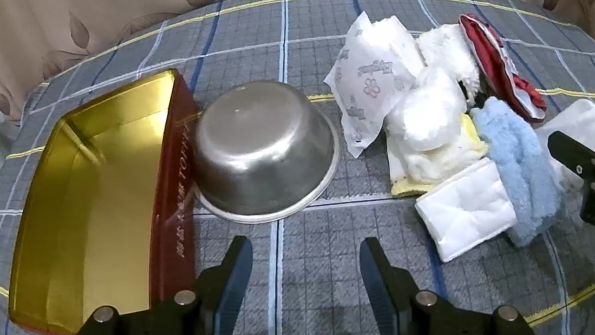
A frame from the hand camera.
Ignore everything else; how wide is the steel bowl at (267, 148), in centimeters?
My estimate is 10.9 cm.
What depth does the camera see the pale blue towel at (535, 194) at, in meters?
Estimated at 0.143 m.
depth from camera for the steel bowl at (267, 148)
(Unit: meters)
Roughly 0.183 m from the viewpoint.
